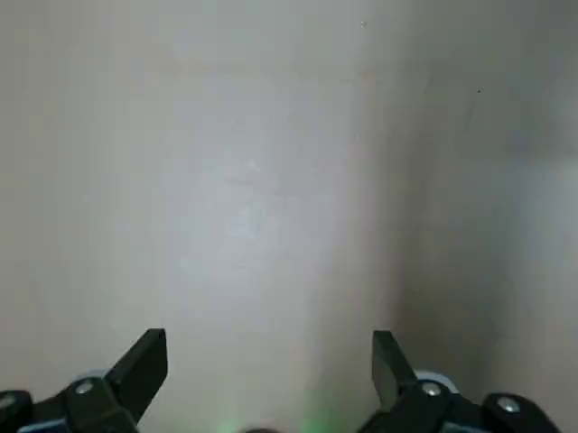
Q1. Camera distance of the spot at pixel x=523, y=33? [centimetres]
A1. 47.5

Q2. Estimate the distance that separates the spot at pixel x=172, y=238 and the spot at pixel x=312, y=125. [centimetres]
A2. 29.6

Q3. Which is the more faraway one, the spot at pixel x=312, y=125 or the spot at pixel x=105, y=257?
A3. spot at pixel x=105, y=257

